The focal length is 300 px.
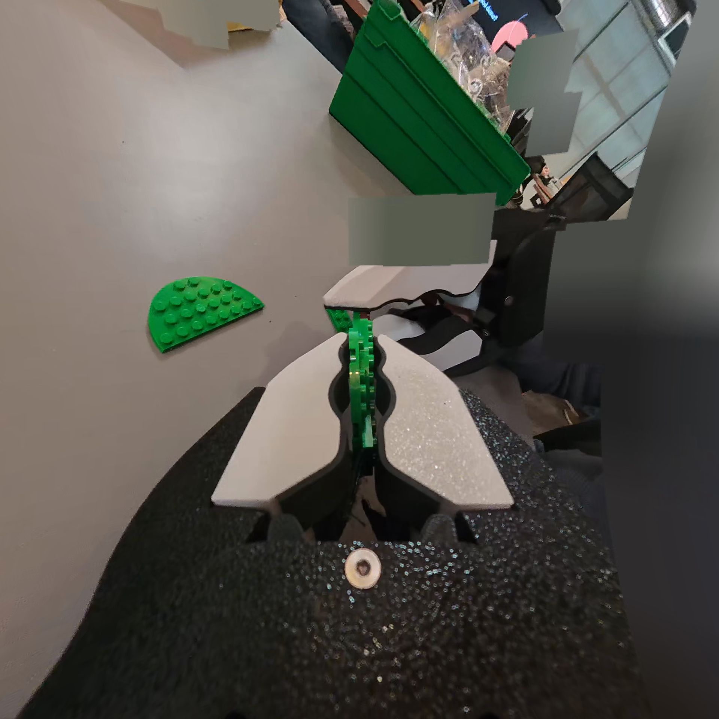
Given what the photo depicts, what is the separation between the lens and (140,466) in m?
0.114

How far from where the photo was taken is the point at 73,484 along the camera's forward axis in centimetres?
10.1

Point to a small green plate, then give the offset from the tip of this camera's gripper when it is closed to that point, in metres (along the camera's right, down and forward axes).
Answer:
(340,319), offset (-0.014, -0.020, 0.076)

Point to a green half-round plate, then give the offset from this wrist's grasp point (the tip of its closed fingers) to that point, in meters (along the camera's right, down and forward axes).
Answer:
(201, 311), offset (-0.082, -0.016, 0.012)

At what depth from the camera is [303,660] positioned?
0.040 metres

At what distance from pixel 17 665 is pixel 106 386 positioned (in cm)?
8.2

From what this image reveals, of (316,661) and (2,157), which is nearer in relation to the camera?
(316,661)

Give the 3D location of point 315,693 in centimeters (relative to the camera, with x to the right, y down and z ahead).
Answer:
(-0.5, 4.2, 3.8)

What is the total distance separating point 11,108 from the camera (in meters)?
0.152

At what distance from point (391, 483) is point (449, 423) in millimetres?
24

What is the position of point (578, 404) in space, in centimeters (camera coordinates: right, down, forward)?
(25.7, 5.3, 35.5)

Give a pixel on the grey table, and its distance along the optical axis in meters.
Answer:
(155, 174), 0.188 meters

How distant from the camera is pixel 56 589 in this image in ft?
0.291

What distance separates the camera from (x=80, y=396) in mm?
113

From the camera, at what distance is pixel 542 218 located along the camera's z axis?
15.9cm

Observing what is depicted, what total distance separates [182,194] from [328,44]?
1982mm

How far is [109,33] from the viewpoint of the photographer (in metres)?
0.227

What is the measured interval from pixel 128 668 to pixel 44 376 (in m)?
0.116

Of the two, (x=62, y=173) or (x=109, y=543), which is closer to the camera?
(x=109, y=543)

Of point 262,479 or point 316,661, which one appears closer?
point 316,661
